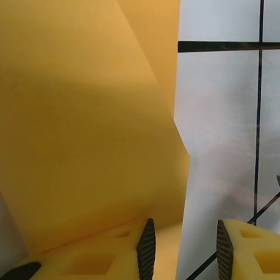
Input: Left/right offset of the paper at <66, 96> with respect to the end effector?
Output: 2.8 cm left
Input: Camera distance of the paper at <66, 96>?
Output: about 6.6 cm
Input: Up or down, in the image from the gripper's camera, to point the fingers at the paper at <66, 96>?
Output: up
